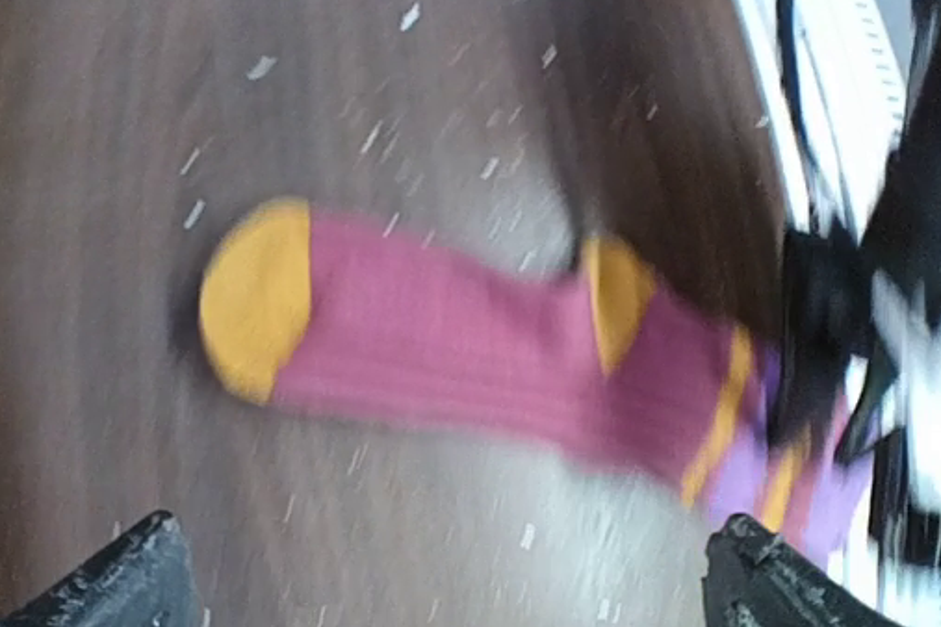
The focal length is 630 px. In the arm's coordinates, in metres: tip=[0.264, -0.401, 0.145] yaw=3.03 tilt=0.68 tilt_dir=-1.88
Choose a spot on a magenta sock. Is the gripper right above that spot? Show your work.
Magenta sock: at (446, 347)
Where the gripper would land: (392, 461)
Gap right in the image ≈ 0.020 m
Gap up in the image ≈ 0.044 m
Image right, in the arm's axes = (cos(yaw), sin(yaw)) = (cos(3.03), sin(3.03)) = (-0.994, 0.111)
Image up, in the arm's axes = (-sin(yaw), cos(yaw)) = (-0.111, -0.994)
Move = gap right * image right + gap up * image up = 0.020 * (-0.994, 0.111) + 0.044 * (-0.111, -0.994) = (-0.025, -0.042) m
Target = tip + move = (0.264, -0.401) + (-0.025, -0.042) = (0.239, -0.443) m
Distance to move = sqrt((-0.025)^2 + (-0.042)^2) = 0.049 m
Lined up (within 0.02 m)? 0.049 >= 0.02, so no
